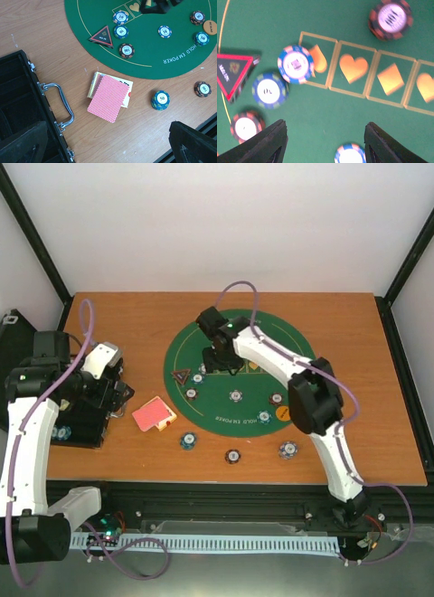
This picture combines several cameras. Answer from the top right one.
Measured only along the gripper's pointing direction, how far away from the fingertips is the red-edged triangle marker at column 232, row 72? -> Roughly 0.067 meters.
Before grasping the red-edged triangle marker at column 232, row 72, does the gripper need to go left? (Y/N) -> Y
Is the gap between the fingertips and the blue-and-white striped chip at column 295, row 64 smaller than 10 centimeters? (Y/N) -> Y
